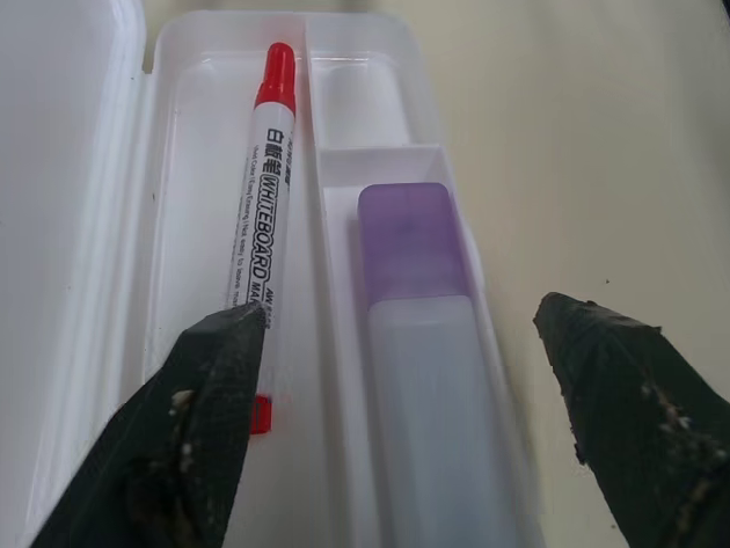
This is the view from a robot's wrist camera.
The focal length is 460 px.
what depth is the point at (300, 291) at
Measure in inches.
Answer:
Roughly 5.3 inches from the viewpoint.
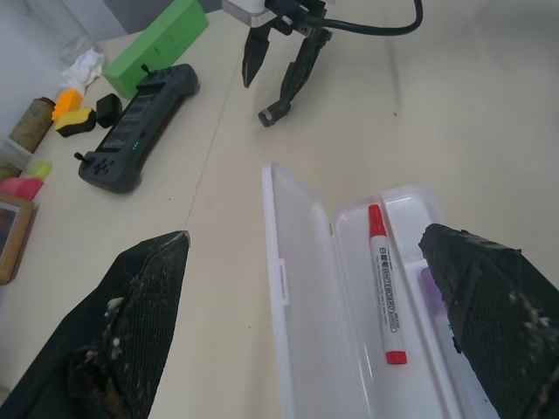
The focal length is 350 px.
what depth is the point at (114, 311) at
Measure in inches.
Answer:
Roughly 2.4 inches from the viewpoint.
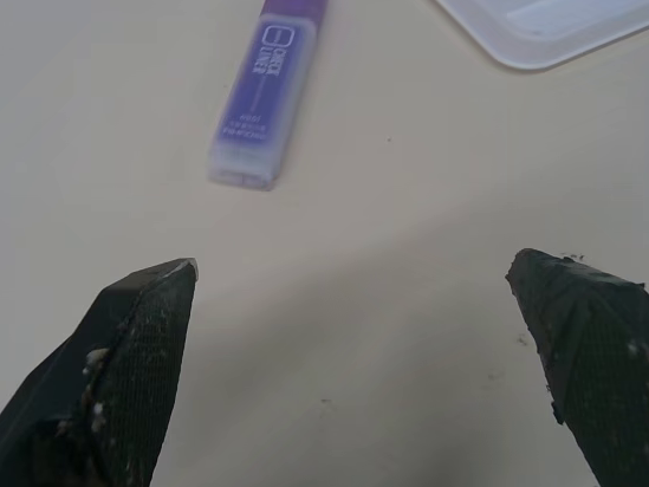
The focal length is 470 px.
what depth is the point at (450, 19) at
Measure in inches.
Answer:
Roughly 8.6 inches from the viewpoint.
